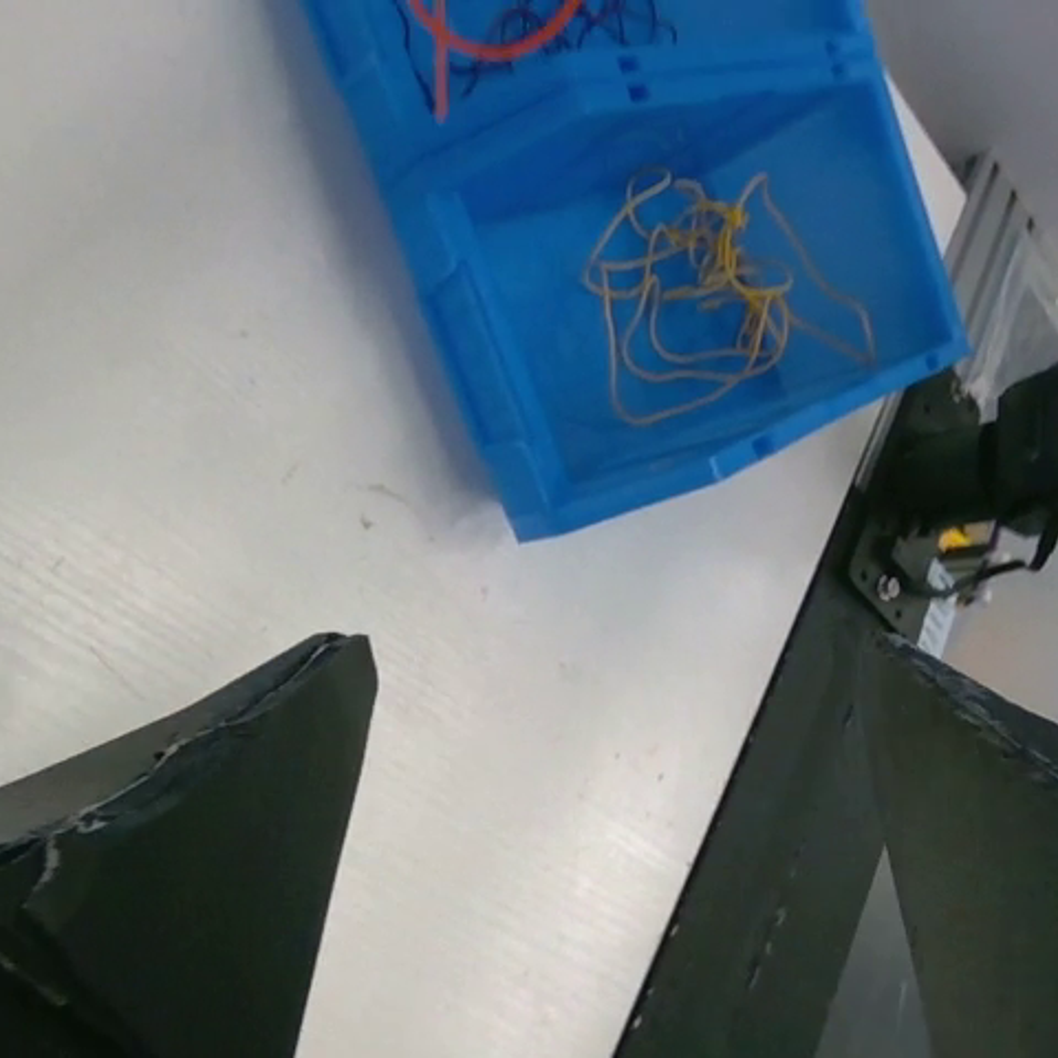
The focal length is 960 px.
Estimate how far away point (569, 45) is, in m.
0.464
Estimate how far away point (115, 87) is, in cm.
33.8
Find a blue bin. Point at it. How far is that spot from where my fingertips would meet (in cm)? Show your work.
Where the fingertips would meet: pixel (611, 656), depth: about 14.9 cm
Blue bin: pixel (845, 192), depth: about 47.5 cm
Ahead = object depth - fingertip depth = 47.5 - 14.9 = 32.6 cm
Right of the fingertips: about 11.3 cm
Down from the fingertips: about -19.0 cm
Straight-line distance = sqrt(ahead^2 + right^2 + down^2) = sqrt(32.6^2 + 11.3^2 + (-19.0)^2) = 39.4 cm
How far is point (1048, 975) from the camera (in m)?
0.084
